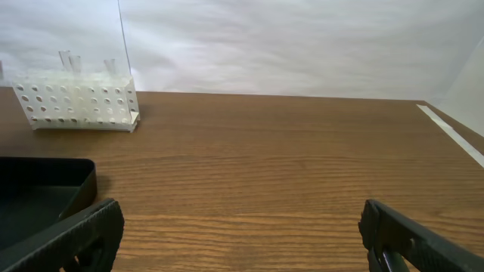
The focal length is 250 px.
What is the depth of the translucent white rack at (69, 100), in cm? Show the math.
Actual span ≈ 18.4 cm
Edge pixels: (24, 110), (135, 94)
Span in pixels = √((135 − 24)² + (110 − 94)²) = 112 px
Depth = focal length × actual span / span in pixels = 250 × 18.4 / 112 = 41.1 cm
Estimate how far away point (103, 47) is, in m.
0.548
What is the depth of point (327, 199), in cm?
34.2
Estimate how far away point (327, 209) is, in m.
0.326
